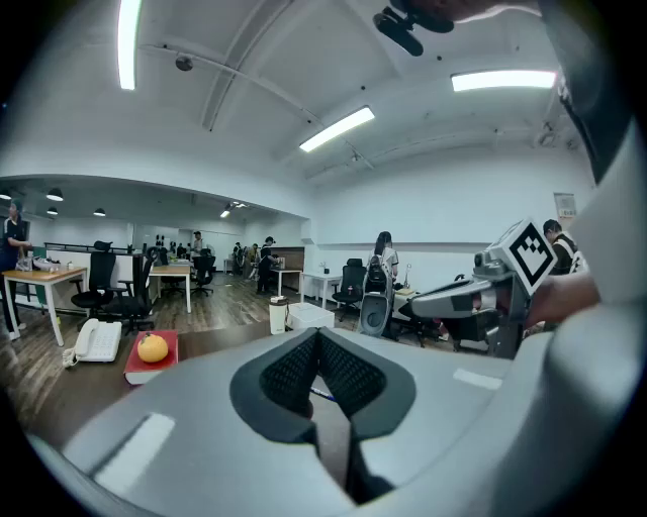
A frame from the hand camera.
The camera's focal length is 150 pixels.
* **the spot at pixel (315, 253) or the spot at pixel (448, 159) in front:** The spot at pixel (448, 159).
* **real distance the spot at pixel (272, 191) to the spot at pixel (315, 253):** 1.84 metres.
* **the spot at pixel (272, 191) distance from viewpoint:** 3.13 metres.
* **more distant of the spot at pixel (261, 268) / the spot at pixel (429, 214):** The spot at pixel (261, 268).
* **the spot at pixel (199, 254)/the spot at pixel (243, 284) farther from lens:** The spot at pixel (243, 284).
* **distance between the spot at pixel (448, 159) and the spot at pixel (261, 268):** 4.94 metres.
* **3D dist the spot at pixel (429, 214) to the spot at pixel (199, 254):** 5.06 metres.
